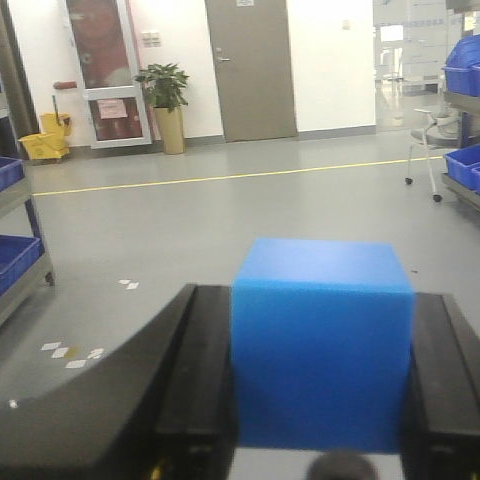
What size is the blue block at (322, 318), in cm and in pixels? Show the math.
Actual size ≈ 4.1 cm
Edges: (317, 448), (325, 241)
Apparent size = √((325 - 317)² + (448 - 241)²) = 207 px
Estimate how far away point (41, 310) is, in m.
2.303
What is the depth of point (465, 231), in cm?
274.6
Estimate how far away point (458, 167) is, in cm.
283.7
